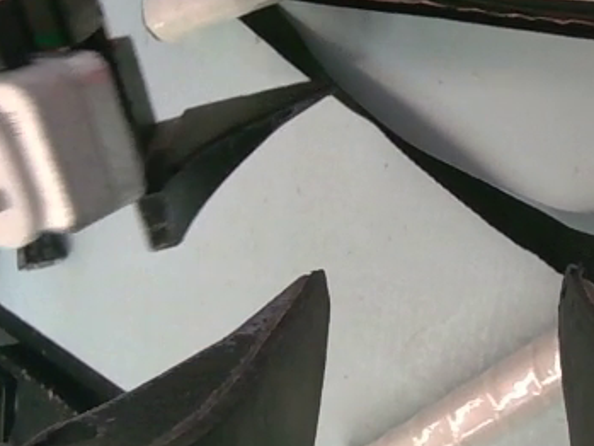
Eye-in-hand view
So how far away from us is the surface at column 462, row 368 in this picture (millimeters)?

327 millimeters

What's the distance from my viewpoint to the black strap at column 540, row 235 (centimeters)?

29.2 centimeters

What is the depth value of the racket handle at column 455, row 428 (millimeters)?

306 millimeters

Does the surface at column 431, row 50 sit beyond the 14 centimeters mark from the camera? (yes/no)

Yes

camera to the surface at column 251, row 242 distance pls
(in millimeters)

427 millimeters

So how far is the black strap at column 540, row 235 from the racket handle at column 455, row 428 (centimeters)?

8.9 centimeters

